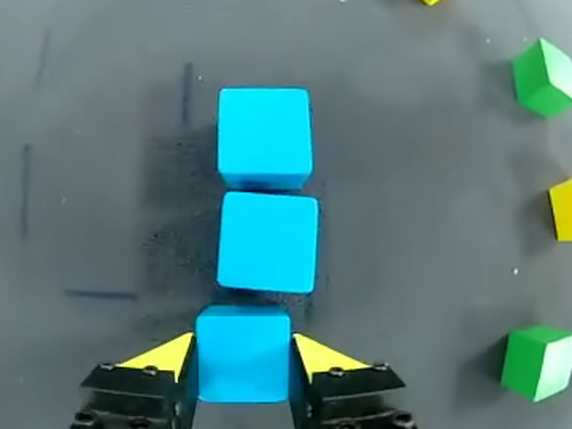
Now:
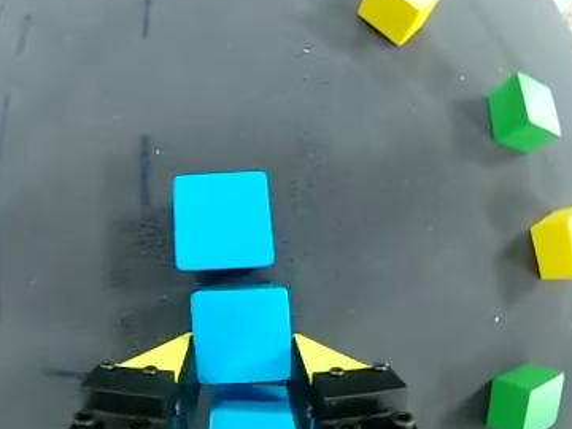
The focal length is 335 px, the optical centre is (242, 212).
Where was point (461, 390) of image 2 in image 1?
[479, 339]
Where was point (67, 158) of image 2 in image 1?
[109, 82]
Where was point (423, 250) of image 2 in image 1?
[448, 190]
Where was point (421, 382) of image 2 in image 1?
[441, 326]
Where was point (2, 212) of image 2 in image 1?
[38, 134]
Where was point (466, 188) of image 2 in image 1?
[489, 139]
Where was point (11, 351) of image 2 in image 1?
[34, 272]
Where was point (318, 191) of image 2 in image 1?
[351, 123]
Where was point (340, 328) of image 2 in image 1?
[368, 256]
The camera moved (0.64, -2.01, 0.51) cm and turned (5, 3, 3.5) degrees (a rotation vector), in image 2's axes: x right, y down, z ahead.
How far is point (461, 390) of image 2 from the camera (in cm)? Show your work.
Match in image 1: (479, 339)
Lens distortion: too large to triangulate
Estimated depth ~ 11.7 cm
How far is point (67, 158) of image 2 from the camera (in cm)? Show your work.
Match in image 1: (109, 82)
Lens distortion: too large to triangulate
Estimated depth ~ 13.7 cm
